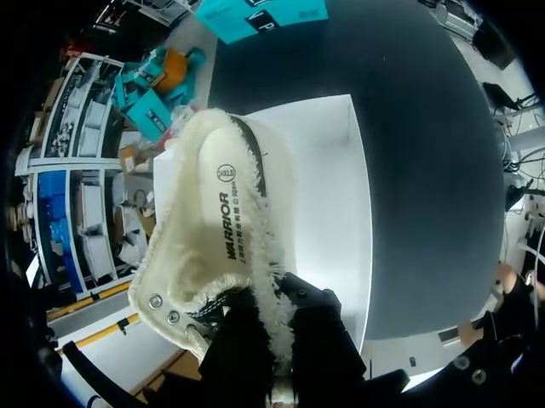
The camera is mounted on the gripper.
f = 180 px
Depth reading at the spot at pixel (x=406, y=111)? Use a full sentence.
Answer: Measured from the camera, the spot at pixel (x=406, y=111) is 21.9cm away.
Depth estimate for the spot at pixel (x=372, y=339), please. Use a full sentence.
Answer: Relative to the camera, the spot at pixel (x=372, y=339) sits at a depth of 26.9cm.
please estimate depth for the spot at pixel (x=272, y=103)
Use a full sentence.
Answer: The distance between the lens and the spot at pixel (x=272, y=103) is 30.2cm.
